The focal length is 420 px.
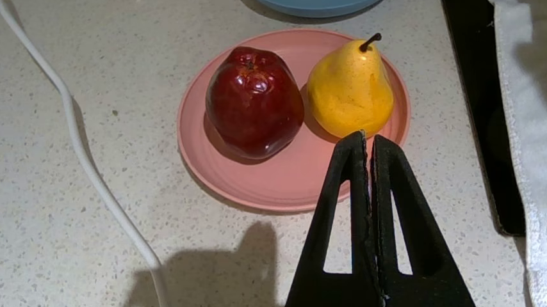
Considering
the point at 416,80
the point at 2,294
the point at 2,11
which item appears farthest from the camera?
the point at 2,11

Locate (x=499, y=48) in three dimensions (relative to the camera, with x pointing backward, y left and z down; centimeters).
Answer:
(-38.2, -21.9, -10.2)

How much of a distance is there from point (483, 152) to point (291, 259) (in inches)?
7.20

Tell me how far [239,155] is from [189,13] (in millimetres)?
210

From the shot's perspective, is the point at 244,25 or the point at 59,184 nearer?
the point at 59,184

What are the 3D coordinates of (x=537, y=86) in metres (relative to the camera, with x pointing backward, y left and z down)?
(-0.355, -0.241, -0.062)

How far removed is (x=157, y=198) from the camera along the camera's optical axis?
335 mm

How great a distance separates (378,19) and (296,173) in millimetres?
217

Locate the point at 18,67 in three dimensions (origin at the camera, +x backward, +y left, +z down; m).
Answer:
(-0.437, 0.246, -0.083)

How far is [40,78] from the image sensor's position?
1.395 ft

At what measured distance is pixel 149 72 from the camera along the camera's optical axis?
0.418 metres

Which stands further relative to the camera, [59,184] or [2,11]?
[2,11]

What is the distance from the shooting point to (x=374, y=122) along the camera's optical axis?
12.33 inches

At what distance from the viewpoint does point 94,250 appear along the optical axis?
0.315 meters

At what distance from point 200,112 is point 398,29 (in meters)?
0.225

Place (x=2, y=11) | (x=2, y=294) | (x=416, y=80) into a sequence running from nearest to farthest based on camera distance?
(x=2, y=294), (x=416, y=80), (x=2, y=11)

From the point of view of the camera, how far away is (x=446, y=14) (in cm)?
43.4

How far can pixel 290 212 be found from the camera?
0.317 meters

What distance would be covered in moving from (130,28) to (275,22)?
0.497 ft

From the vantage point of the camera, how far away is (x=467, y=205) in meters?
0.306

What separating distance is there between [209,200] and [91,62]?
207 mm

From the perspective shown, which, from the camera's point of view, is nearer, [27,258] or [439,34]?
[27,258]

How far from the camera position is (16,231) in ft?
1.088
